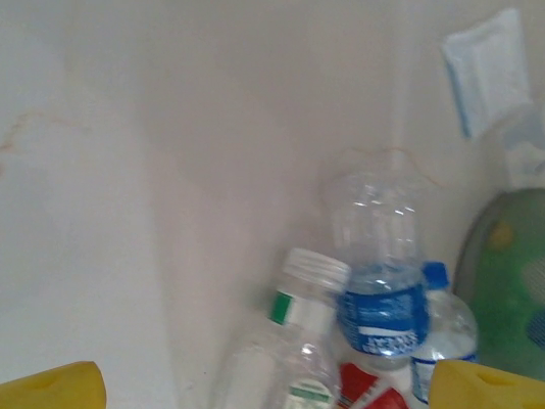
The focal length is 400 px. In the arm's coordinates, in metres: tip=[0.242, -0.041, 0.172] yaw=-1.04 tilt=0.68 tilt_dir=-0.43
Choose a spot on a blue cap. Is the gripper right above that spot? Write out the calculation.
Blue cap: at (435, 271)
Spot straight below the gripper: (113, 278)
Offset right in the image ≈ 0.240 m
Offset up in the image ≈ -0.017 m
Image right, in the arm's axes = (cos(yaw), sin(yaw)) = (cos(-1.04), sin(-1.04)) = (0.506, -0.862)
Image up, in the arm's axes = (-sin(yaw), cos(yaw)) = (0.862, 0.506)
Move = offset right × image right + offset up × image up = 0.240 × (0.506, -0.862) + (-0.017) × (0.862, 0.506) = (0.107, -0.215) m
Goal = tip + move = (0.242, -0.041) + (0.107, -0.215) = (0.349, -0.256) m
Distance to move = √(0.107² + (-0.215)²) = 0.240 m
Lined up (within 0.02 m)? 0.240 ≥ 0.02, so no
